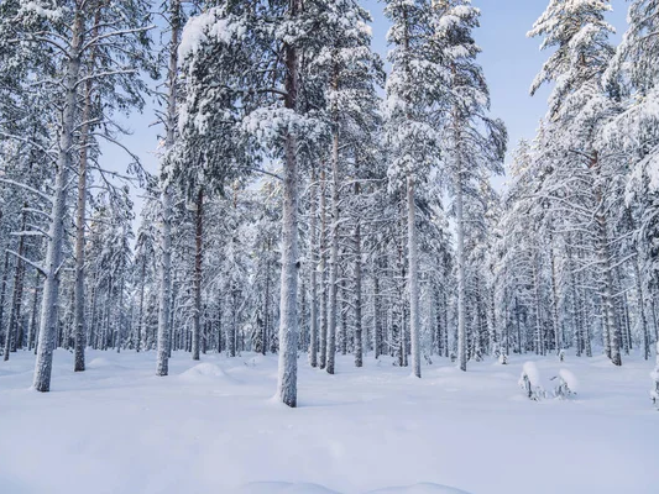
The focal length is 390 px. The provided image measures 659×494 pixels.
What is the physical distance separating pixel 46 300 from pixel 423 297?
908 inches

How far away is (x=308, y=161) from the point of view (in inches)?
428

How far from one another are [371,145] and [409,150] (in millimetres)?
3163

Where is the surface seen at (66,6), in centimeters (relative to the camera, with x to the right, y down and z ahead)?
(-689, -629, 1027)

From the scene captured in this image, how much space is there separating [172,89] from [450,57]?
9.86 metres

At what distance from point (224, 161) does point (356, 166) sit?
33.7 feet

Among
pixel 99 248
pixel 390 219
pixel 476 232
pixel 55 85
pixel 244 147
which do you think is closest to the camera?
pixel 244 147

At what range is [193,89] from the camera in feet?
27.2

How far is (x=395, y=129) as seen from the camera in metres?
14.2

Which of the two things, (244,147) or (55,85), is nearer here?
(244,147)

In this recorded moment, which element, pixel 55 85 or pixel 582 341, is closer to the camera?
pixel 55 85

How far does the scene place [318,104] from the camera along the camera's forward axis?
9.51 meters

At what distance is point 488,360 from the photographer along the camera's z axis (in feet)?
89.2

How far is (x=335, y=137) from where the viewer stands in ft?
52.7

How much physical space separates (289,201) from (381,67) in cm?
1021

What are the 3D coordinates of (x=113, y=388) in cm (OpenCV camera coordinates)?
(-526, 344, 952)

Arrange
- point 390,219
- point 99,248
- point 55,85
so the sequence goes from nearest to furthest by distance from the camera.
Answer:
1. point 55,85
2. point 390,219
3. point 99,248

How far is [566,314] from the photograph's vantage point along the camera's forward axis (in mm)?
44080

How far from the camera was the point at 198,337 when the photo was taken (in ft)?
63.8

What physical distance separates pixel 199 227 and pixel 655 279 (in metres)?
18.8

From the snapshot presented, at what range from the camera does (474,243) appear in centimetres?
3060

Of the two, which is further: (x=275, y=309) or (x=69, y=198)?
(x=275, y=309)

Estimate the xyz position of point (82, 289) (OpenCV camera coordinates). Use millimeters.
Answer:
(-8094, 1396, 12843)
